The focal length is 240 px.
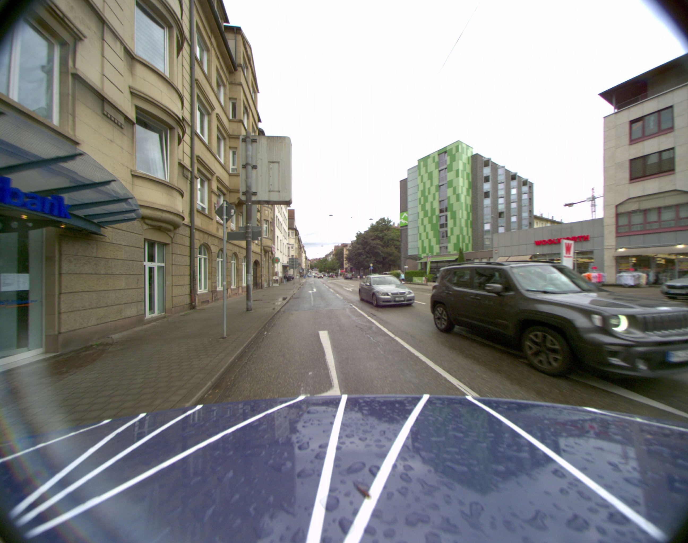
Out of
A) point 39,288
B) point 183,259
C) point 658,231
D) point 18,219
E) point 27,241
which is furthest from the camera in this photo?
point 658,231

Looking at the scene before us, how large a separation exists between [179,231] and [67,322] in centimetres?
490

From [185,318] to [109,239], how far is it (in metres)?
3.93

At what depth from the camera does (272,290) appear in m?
22.8

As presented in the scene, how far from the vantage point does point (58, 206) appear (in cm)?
390

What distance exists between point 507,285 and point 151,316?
991cm

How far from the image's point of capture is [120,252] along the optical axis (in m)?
6.27

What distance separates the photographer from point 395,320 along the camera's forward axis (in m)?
8.56

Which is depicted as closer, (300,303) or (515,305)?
(515,305)

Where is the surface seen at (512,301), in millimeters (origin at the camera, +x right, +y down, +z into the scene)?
(2749, 444, 3972)

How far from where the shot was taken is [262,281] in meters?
23.6

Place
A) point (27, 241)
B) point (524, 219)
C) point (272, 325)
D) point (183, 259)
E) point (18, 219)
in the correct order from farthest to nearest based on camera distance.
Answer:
1. point (524, 219)
2. point (183, 259)
3. point (272, 325)
4. point (27, 241)
5. point (18, 219)

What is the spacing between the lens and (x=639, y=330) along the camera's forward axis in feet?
9.14

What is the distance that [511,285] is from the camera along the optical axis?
4.13 m

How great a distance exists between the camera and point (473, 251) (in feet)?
132

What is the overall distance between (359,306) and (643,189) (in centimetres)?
2398

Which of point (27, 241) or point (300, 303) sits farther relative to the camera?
point (300, 303)

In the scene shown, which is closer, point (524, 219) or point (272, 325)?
point (272, 325)

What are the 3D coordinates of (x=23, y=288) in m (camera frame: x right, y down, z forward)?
(-5.95, 0.27, 4.46)

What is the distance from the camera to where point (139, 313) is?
6.92m

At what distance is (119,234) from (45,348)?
9.58 ft

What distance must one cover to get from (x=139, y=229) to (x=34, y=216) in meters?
4.14

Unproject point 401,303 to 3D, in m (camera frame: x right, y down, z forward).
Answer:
(2.34, 1.20, 10.00)
